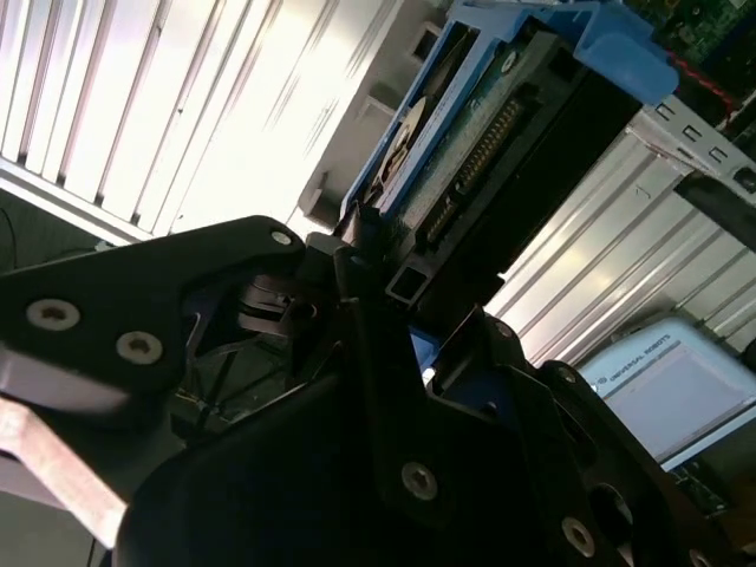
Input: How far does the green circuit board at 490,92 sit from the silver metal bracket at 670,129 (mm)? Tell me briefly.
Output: Around 207 mm.
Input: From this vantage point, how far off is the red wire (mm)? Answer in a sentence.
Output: The red wire sits about 248 mm away.
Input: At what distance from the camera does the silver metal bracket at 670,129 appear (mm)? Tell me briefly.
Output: 260 mm or so.
